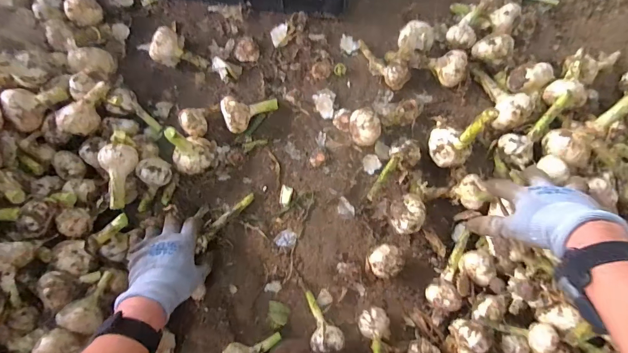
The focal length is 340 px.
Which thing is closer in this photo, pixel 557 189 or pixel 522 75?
pixel 557 189

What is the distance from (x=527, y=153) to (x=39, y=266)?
28.26 inches

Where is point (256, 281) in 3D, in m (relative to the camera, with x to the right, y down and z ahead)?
(-0.090, 0.163, 0.529)

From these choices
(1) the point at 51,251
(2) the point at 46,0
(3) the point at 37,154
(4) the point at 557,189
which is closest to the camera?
(4) the point at 557,189

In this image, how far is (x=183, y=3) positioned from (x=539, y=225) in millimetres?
671

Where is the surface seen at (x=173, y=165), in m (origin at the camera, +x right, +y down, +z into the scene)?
(-0.227, -0.017, 0.551)

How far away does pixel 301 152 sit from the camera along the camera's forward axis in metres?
0.576

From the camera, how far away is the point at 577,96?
0.516 meters

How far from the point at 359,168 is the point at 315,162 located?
0.074 m

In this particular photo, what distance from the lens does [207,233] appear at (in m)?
0.523

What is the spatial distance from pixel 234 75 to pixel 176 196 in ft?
0.750

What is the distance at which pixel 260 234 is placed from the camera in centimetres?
54.4

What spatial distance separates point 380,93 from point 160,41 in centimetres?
37.8

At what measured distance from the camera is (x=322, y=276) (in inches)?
20.85

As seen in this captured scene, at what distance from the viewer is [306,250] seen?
0.536m

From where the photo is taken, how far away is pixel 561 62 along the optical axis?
606 mm

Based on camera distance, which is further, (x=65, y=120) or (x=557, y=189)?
(x=65, y=120)

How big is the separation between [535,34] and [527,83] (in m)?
0.140

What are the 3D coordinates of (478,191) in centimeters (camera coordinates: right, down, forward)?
(23.8, 2.2, 49.3)

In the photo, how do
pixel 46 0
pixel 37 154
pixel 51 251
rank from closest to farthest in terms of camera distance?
pixel 51 251 → pixel 37 154 → pixel 46 0

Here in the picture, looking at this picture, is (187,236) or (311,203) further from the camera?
(311,203)

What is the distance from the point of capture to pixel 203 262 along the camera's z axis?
19.21 inches

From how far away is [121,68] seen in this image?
23.56 inches
